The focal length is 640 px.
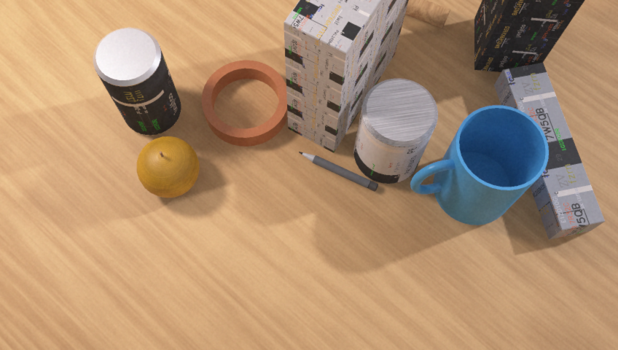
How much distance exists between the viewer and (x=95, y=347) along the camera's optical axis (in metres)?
0.641

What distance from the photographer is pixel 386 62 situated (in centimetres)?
74.1

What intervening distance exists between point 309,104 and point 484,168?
216 millimetres

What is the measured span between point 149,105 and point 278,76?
0.497 feet

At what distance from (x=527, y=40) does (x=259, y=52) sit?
0.305 metres

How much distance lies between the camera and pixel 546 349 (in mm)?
646

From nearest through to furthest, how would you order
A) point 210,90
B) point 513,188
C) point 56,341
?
point 513,188, point 56,341, point 210,90

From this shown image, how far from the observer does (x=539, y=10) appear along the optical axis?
645 mm

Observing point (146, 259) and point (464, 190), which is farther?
point (146, 259)

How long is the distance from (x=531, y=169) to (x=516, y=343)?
17.7cm

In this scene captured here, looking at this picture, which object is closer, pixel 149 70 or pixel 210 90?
pixel 149 70

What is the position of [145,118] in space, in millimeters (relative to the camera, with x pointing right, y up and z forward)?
(-174, 60, 681)

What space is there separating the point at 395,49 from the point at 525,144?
0.198 metres

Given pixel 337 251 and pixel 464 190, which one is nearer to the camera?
pixel 464 190

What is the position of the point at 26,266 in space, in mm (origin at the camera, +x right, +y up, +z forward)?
(-295, -96, 670)

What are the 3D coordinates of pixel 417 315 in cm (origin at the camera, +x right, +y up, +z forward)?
(11.2, -14.4, 65.7)

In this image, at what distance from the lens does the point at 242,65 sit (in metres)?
0.732

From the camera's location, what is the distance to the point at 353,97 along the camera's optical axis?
65.8 centimetres

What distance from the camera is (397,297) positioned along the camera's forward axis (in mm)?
663

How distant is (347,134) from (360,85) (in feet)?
0.274

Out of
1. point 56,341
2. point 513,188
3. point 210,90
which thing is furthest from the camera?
point 210,90

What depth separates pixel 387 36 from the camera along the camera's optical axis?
26.02 inches

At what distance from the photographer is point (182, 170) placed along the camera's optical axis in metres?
0.655
